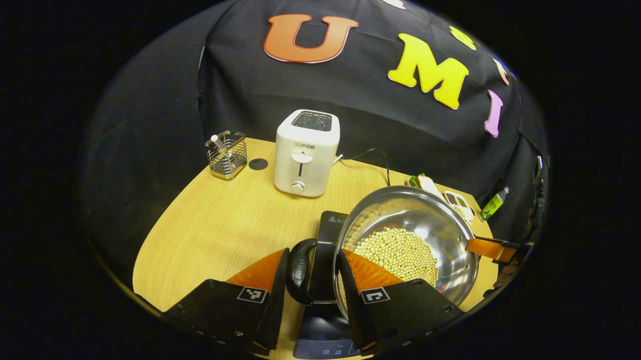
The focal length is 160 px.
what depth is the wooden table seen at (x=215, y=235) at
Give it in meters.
0.225 meters, roughly.
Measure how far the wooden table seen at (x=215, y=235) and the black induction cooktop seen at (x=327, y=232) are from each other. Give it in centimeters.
About 19.7 centimeters, straight-line.
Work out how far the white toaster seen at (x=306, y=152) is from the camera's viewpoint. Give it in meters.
That's 0.272 meters.
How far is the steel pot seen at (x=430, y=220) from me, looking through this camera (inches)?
I'd say 9.1 inches.
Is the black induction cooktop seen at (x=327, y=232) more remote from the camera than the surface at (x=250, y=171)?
No
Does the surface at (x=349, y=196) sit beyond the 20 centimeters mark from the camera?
Yes
